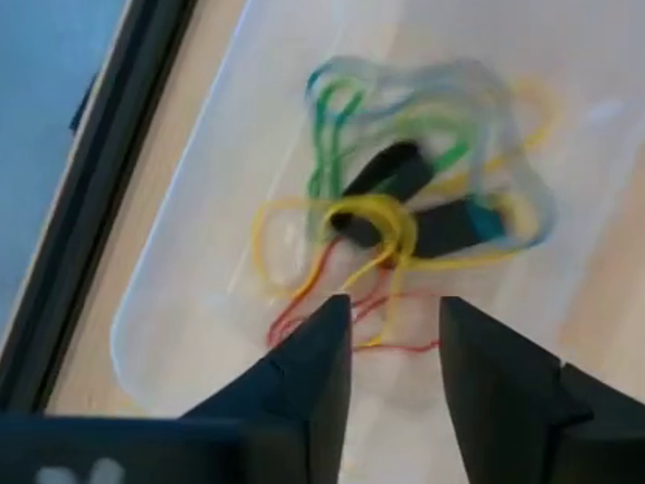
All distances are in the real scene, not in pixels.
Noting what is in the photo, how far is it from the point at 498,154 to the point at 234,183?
0.12 metres

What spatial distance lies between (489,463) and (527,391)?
2.0 centimetres

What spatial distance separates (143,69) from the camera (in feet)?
0.80

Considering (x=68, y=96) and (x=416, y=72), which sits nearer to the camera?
(x=416, y=72)

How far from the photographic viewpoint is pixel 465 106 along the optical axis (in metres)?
0.23

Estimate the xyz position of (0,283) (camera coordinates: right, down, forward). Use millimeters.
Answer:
(-172, 22, 272)

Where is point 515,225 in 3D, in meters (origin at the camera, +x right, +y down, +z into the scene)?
(0.086, -0.007, 0.222)

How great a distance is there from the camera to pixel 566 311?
219 millimetres

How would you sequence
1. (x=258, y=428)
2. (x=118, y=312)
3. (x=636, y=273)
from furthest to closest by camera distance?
(x=118, y=312) > (x=636, y=273) > (x=258, y=428)

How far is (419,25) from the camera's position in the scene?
0.23 meters

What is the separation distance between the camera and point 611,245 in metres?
0.22

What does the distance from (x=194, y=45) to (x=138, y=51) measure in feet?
0.09

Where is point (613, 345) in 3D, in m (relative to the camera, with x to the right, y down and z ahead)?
(0.128, 0.045, 0.216)

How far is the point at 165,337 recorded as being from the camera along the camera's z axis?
0.25 meters

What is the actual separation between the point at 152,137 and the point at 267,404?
0.21 metres

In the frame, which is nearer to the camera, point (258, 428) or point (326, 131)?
point (258, 428)

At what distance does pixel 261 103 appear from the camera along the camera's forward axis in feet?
0.79

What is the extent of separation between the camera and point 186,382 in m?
0.25

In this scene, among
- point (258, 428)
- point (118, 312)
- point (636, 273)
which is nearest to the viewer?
point (258, 428)

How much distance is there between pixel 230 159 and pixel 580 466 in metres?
0.21

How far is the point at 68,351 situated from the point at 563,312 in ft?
0.79

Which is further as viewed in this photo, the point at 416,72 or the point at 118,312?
the point at 118,312

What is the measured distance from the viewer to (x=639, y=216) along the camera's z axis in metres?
0.21
